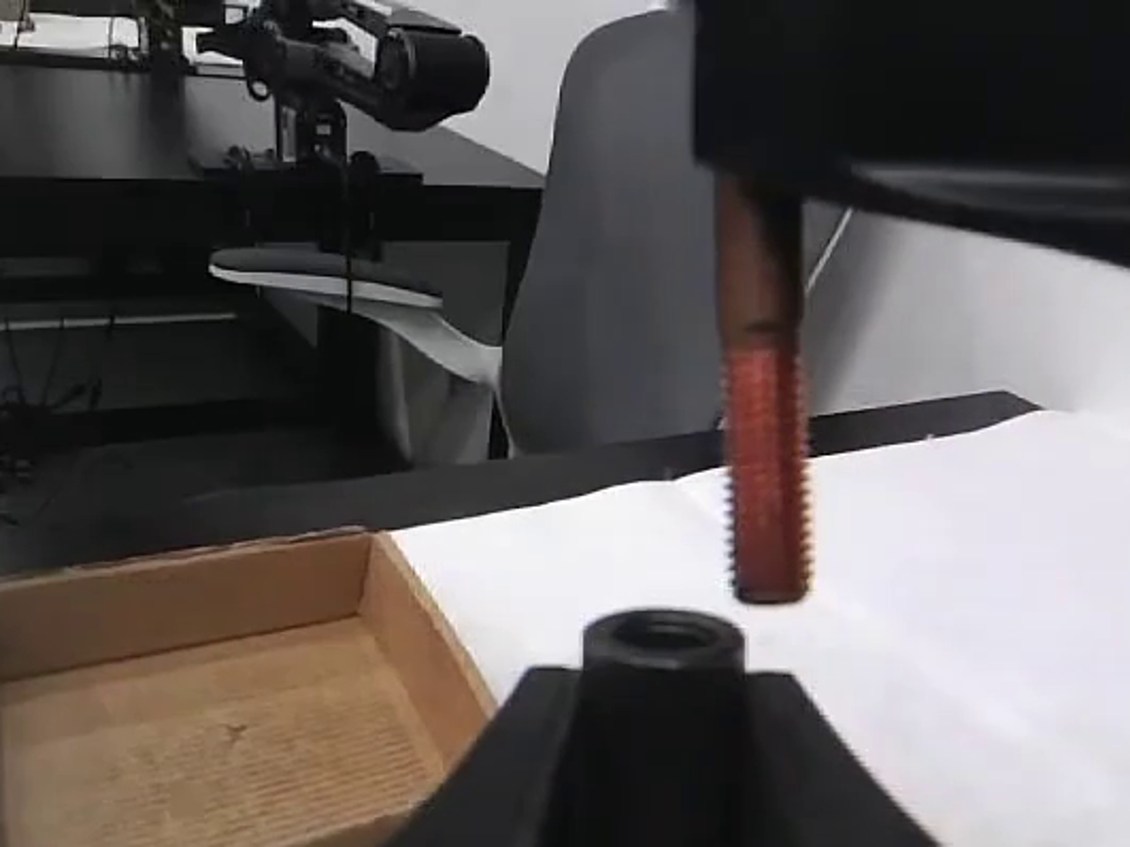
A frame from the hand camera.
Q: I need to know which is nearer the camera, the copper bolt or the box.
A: the copper bolt
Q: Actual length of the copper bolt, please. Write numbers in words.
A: four centimetres
